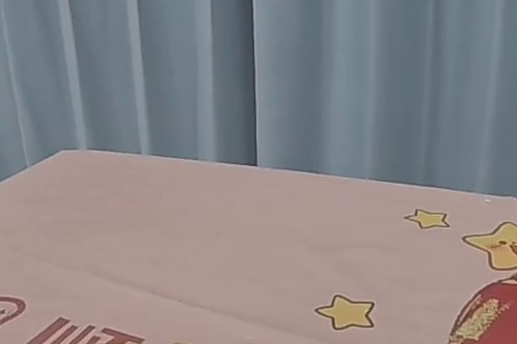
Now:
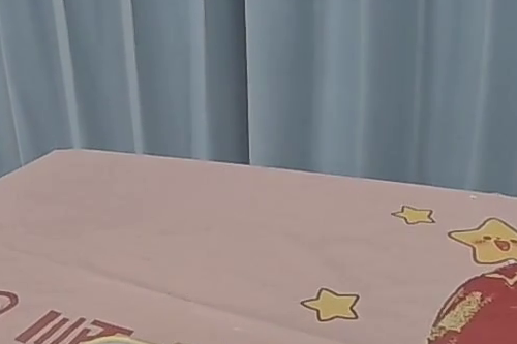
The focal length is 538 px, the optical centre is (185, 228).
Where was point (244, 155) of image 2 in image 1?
[252, 156]
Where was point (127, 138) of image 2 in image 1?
[133, 139]
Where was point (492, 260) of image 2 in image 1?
[508, 266]
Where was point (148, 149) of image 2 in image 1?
[154, 150]
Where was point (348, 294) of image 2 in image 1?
[364, 302]
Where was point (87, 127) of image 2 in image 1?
[92, 127]
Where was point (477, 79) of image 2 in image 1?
[486, 79]
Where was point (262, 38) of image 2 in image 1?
[269, 38]
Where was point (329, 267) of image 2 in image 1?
[342, 272]
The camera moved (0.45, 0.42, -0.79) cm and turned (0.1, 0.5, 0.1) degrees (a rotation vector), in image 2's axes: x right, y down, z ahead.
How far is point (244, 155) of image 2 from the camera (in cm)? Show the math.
In image 1: (252, 156)
Lens distortion: small
Corrected for the turn = (252, 156) rotated by (-0.1, -0.5, -0.1) degrees = (247, 157)
Disparity in x = 247 − 244 = 3 px, too small to triangulate
Depth ≈ 111.0 cm
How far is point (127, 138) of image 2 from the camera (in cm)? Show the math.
In image 1: (133, 139)
Lens distortion: small
Corrected for the turn = (133, 139) rotated by (-0.1, -0.5, -0.1) degrees = (128, 140)
Disparity in y = 140 − 138 = 2 px, too small to triangulate
Depth ≈ 123.5 cm
